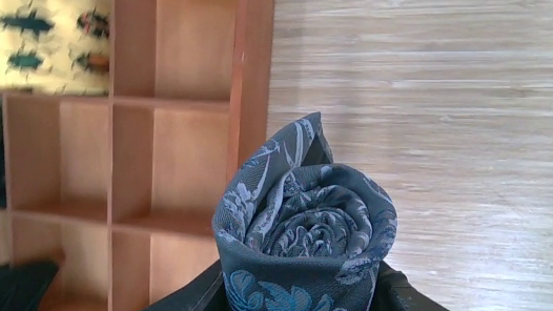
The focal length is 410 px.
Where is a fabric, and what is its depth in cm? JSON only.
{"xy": [304, 234], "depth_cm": 12.4}
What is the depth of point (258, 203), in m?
0.125
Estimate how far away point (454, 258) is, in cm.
27.5
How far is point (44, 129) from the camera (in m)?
0.308
